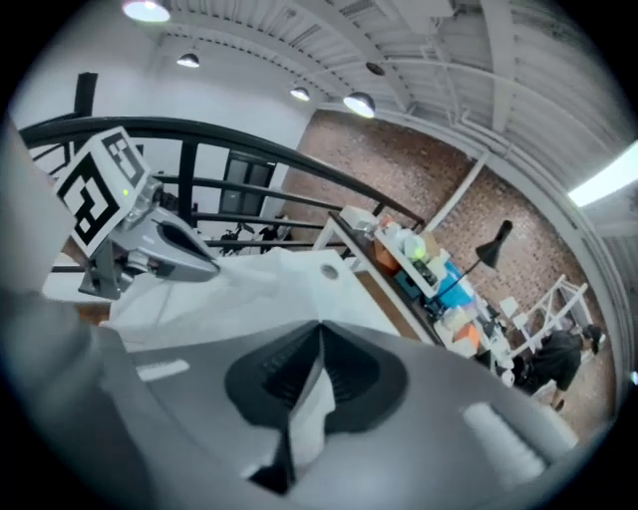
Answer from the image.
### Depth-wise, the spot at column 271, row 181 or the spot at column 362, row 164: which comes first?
the spot at column 362, row 164

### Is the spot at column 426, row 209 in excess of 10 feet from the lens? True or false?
false

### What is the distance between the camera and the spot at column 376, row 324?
1.2 feet

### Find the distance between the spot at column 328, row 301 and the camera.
1.2 feet

